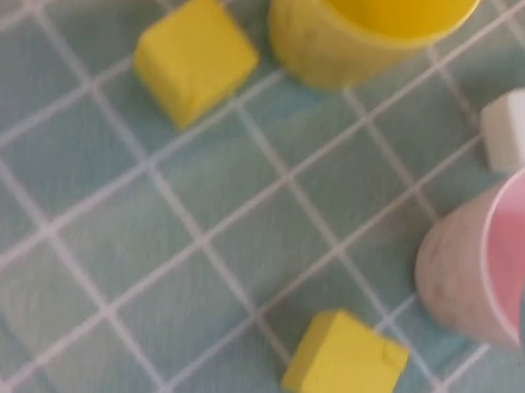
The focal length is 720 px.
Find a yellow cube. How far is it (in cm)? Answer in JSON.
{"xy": [347, 367], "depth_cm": 28.8}
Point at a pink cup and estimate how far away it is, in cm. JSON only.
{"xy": [476, 256], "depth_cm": 26.9}
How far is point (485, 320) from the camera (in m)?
0.279
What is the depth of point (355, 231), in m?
0.336
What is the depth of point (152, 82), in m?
0.305
